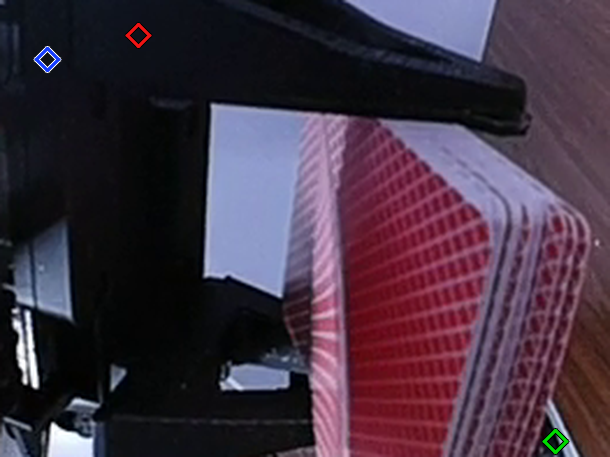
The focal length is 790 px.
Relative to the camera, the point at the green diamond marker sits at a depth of 44.0 cm.
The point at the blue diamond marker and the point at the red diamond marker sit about 1.7 cm from each other.
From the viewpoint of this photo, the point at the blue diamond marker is 12.7 cm away.
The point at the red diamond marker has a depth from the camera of 12.4 cm.
